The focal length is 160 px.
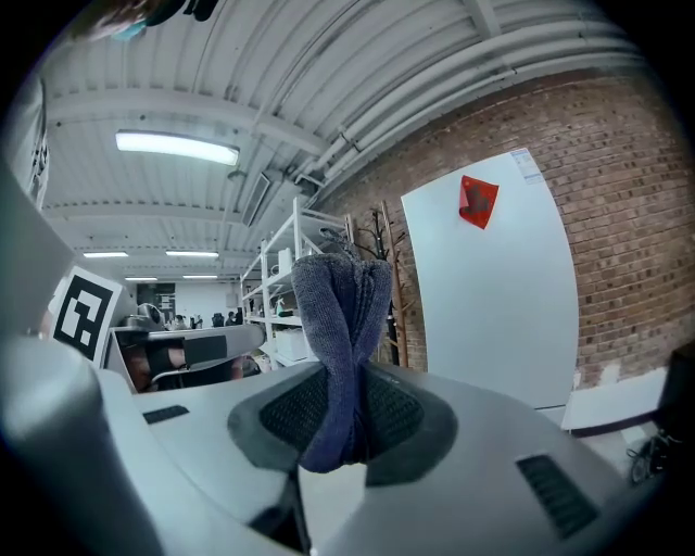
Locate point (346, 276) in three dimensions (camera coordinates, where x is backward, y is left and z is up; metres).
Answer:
(-0.103, 0.000, 0.003)

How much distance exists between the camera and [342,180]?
70.95 inches

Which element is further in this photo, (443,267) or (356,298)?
(443,267)

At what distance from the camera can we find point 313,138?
4.507 ft

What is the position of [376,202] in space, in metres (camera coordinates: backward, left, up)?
(-1.469, -0.285, 0.752)

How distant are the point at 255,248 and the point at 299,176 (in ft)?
10.331

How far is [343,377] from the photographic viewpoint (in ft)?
0.294

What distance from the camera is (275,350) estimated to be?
175.1 centimetres

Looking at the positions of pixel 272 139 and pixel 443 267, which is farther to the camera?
pixel 272 139

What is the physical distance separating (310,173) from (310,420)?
6.719 feet

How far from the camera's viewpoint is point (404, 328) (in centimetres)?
86.4

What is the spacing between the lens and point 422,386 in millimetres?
72

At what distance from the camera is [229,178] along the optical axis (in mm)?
1287

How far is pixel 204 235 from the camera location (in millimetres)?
2831

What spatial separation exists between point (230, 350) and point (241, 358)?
0.043m

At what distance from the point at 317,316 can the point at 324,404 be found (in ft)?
0.187

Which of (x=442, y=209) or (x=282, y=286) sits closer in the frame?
(x=442, y=209)

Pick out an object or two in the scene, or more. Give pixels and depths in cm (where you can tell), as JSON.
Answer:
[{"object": "cloth", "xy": [342, 327], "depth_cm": 9.6}, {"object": "fridge", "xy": [501, 293]}]
